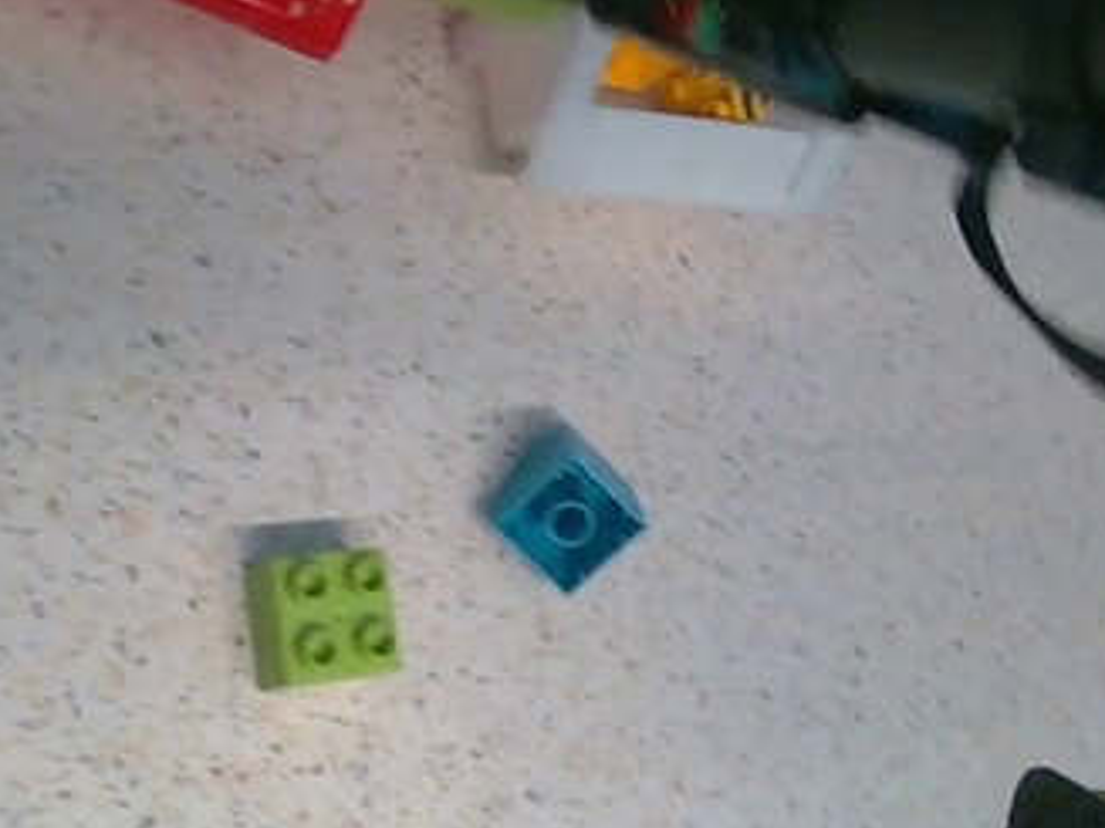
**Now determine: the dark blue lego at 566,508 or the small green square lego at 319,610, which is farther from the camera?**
The dark blue lego is the more distant one.

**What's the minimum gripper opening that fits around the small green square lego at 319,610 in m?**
Close to 0.035 meters.

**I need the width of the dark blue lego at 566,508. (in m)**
Somewhere near 0.036 meters.

